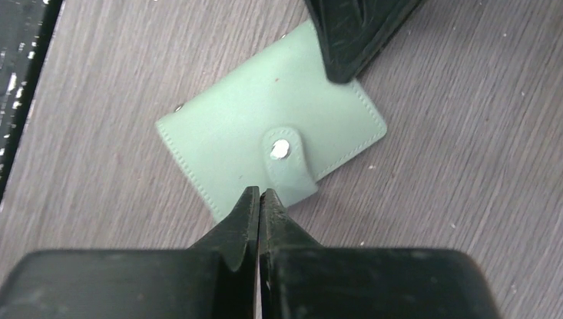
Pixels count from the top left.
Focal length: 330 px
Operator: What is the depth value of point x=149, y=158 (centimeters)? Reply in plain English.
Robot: I'd say 20.2 centimeters.
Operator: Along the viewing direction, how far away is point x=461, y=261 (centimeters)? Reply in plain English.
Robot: Maybe 3.4 centimeters.
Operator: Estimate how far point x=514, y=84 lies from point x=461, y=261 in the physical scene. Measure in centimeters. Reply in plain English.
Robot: Somewhere around 19.0 centimeters.
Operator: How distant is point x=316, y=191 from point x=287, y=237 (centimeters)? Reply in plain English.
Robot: Just about 10.9 centimeters.
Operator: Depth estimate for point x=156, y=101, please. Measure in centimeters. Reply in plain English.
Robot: The depth is 19.9 centimeters.
